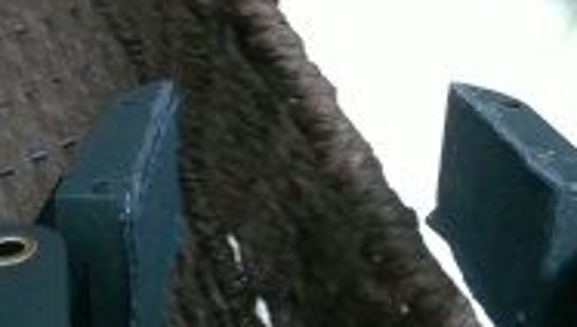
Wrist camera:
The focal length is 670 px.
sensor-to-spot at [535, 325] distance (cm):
8.0
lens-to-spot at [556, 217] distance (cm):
7.5
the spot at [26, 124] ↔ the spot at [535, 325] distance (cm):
18.9
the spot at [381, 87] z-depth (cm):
26.9
